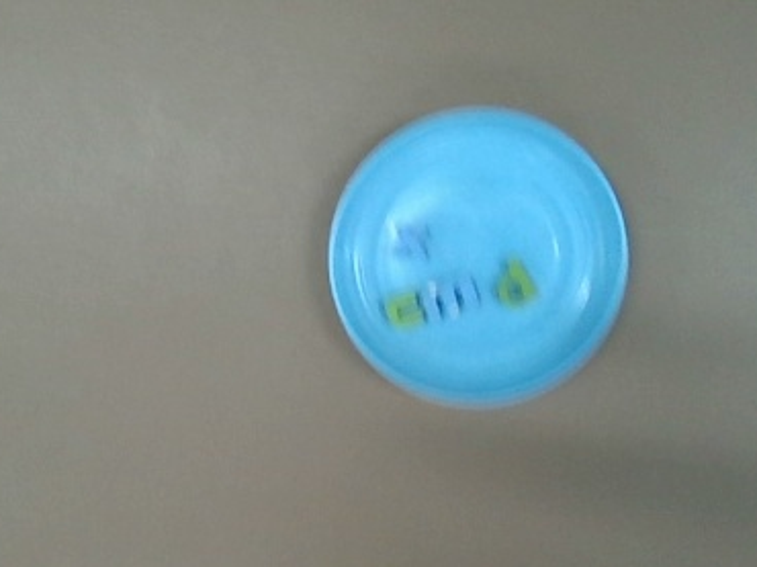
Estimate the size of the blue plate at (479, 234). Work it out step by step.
Physical size ≈ 20.3 cm
Edge pixels: (478, 109), (478, 406)
Apparent size = 406 - 109 = 297 px
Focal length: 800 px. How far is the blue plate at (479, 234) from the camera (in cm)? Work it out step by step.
Depth = focal length * physical size / apparent size = 800 * 20.3 / 297 = 54.7 cm
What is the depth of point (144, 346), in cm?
61.2
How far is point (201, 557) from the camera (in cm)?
62.6
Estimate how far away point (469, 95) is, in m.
0.554
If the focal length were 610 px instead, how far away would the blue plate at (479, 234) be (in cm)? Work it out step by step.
Depth = focal length * physical size / apparent size = 610 * 20.3 / 297 = 41.7 cm
